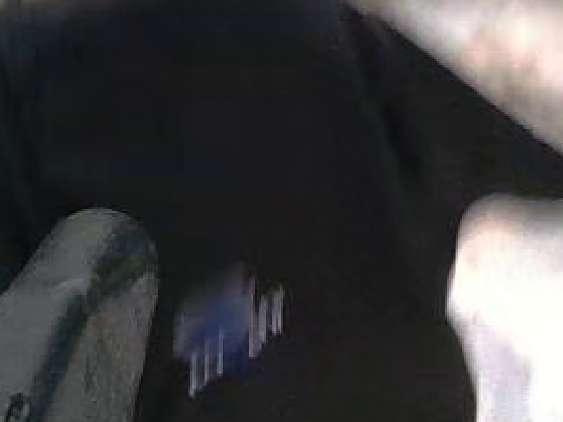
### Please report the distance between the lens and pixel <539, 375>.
About 91.5 centimeters

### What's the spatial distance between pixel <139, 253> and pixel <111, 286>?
About 1.0 centimeters

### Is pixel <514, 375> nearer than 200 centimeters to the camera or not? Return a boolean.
True

